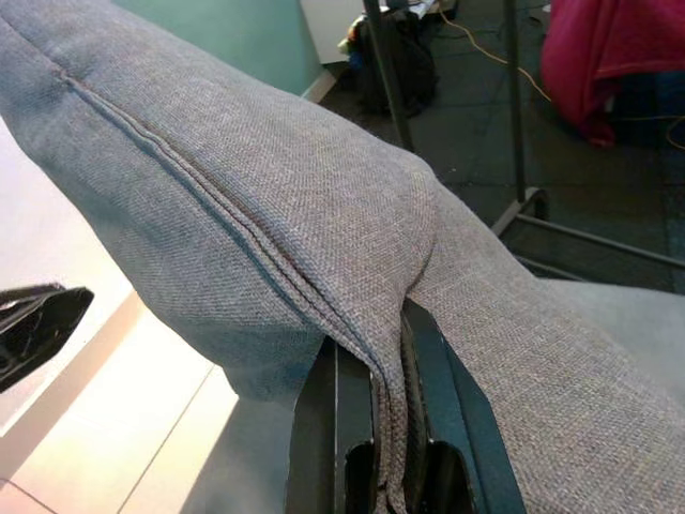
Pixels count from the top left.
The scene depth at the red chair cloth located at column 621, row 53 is 95.6 centimetres.
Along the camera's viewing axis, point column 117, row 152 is 12.8 centimetres out.
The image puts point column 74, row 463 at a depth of 93.6 centimetres.
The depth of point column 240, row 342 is 10.8 centimetres.
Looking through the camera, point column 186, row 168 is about 11.2 centimetres away.
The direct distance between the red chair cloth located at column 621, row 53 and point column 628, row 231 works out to 40.7 centimetres.
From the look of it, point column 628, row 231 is 88.9 centimetres from the camera.
